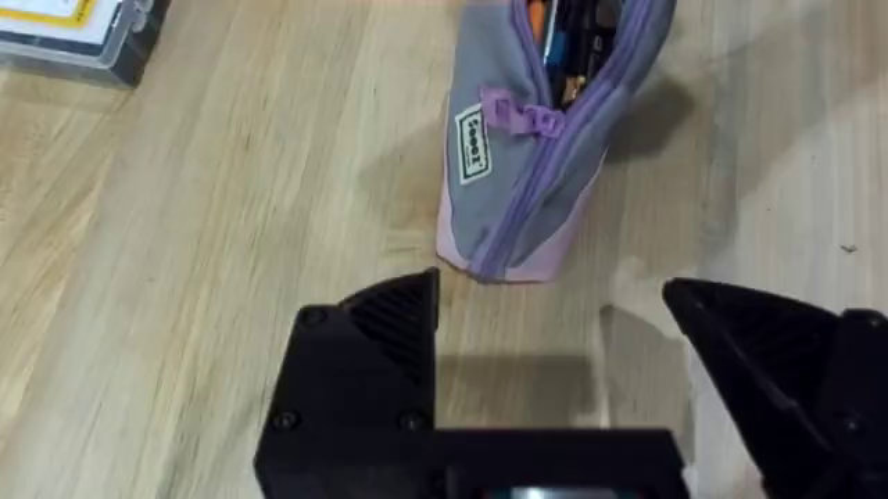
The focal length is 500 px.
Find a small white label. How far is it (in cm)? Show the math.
Location: (476, 167)
Opposite edges: (471, 107), (476, 179)
Size in the image = √((476 − 471)² + (179 − 107)²) = 72 px
Physical size ≈ 3.9 cm
Distance = focal length × physical size / size in the image = 500 × 3.9 / 72 = 27.1 cm
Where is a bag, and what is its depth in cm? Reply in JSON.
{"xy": [525, 150], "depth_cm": 22.2}
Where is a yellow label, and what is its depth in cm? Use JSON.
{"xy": [78, 20], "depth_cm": 30.6}
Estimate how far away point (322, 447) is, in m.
0.119
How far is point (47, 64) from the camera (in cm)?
32.2
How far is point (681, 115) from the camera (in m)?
0.320
